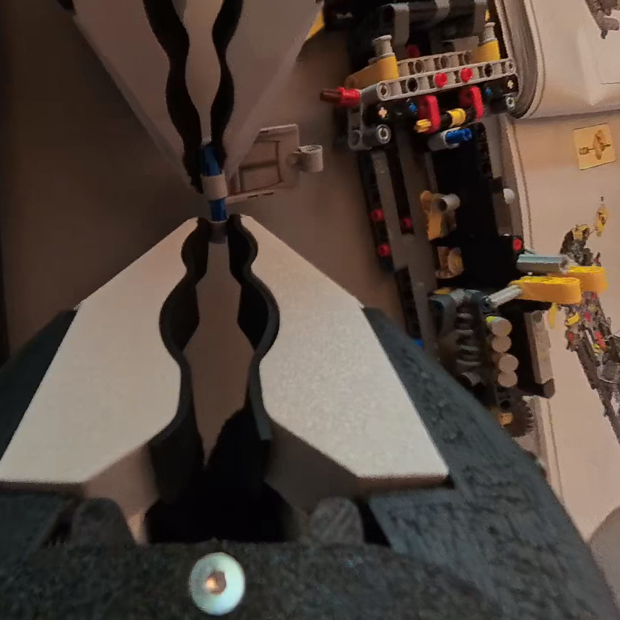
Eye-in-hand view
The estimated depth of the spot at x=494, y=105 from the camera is 22.4 cm.
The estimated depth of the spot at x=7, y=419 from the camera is 6.6 cm.
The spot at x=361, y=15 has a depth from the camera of 18.4 cm.
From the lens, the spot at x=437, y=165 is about 22.0 cm away.
